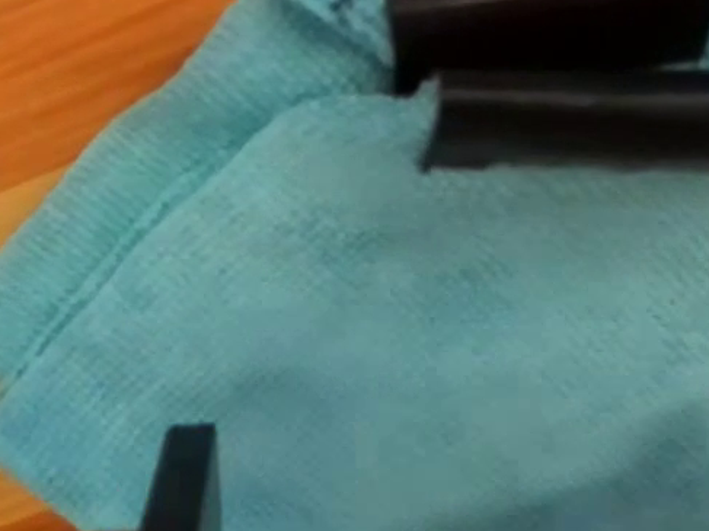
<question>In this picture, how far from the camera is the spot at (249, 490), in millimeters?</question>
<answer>207 mm</answer>
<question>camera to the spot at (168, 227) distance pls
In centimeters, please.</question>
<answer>19.0 cm</answer>
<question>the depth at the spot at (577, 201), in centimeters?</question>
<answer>19.4 cm</answer>
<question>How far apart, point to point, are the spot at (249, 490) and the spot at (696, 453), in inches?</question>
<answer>3.5 in</answer>
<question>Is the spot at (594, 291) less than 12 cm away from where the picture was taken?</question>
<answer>No</answer>
